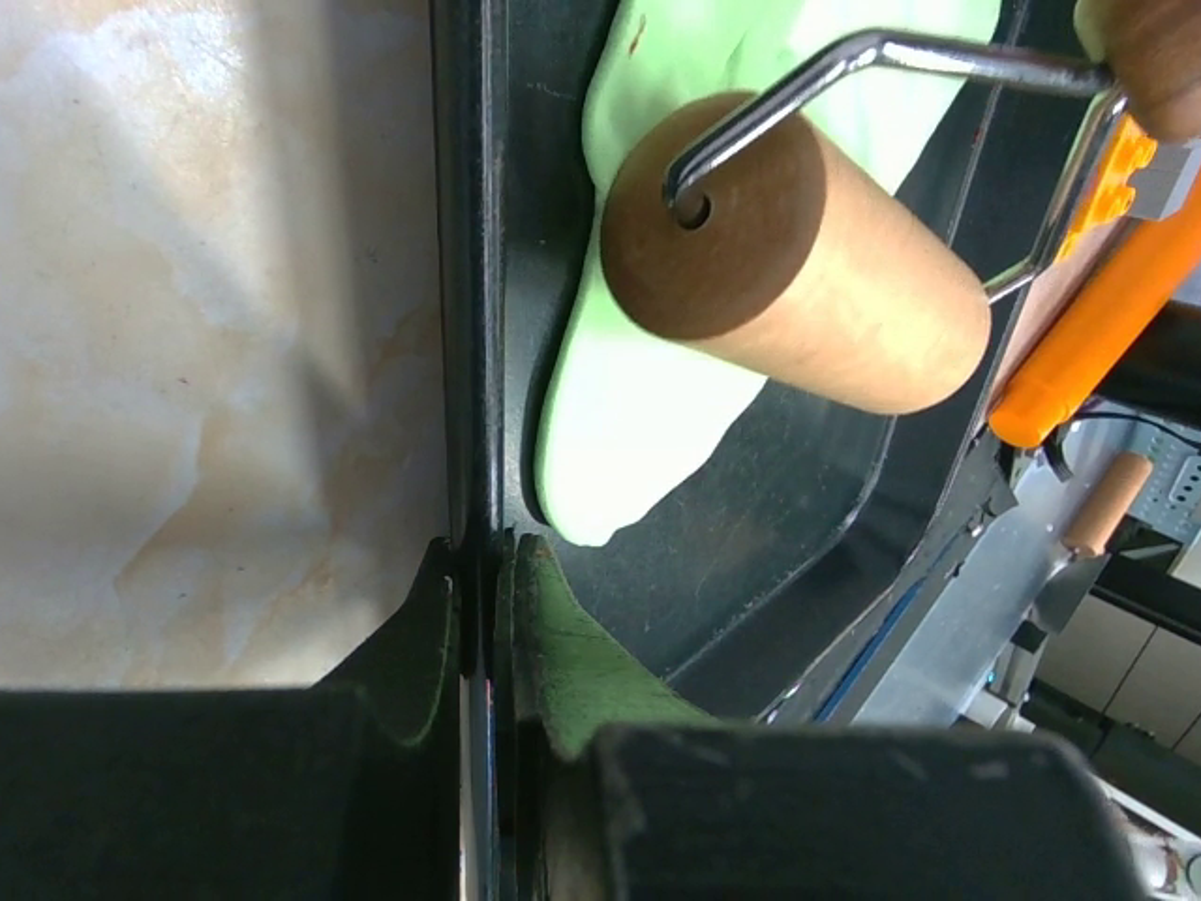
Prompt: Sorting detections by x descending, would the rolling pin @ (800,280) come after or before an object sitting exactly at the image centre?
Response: before

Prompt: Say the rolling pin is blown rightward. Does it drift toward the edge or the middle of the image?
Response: the edge

